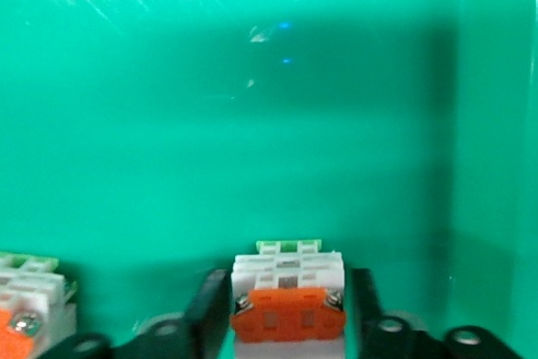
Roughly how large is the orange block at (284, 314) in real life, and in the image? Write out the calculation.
True size: about 3.6 cm
Edge pixels: (231, 316), (344, 313)
Size in pixels = sqrt((344 - 231)^2 + (316 - 313)^2) = 113 px
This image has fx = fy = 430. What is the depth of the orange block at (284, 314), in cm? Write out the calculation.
Distance = focal length * true size / size in pixels = 430 * 3.6 / 113 = 13.7 cm
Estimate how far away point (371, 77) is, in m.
0.14
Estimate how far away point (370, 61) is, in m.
0.14
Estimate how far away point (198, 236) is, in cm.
15.4
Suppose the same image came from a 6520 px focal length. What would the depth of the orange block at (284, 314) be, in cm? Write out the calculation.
Distance = focal length * true size / size in pixels = 6520 * 3.6 / 113 = 207.7 cm
